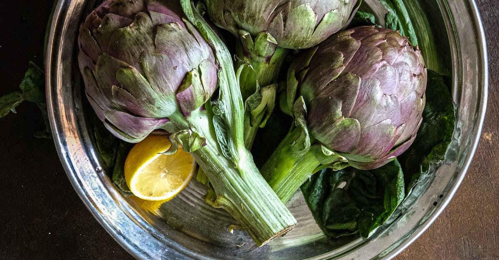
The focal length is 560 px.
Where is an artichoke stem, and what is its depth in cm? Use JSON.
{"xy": [241, 190], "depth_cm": 41.6}
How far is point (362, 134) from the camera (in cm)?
39.9
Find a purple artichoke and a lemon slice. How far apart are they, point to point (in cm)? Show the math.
Purple artichoke: at (349, 105), depth ≈ 39.4 cm
Lemon slice: at (157, 169), depth ≈ 45.9 cm
Gap across the image ≈ 15.4 cm
Depth gap = 45.9 - 39.4 = 6.5 cm
Total distance = √(gap across the image² + depth gap²) = √(15.4² + 6.5²) = 16.7 cm
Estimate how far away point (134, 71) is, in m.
0.37
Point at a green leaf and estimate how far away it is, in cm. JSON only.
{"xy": [431, 132], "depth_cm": 46.5}
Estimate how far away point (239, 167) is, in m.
0.41
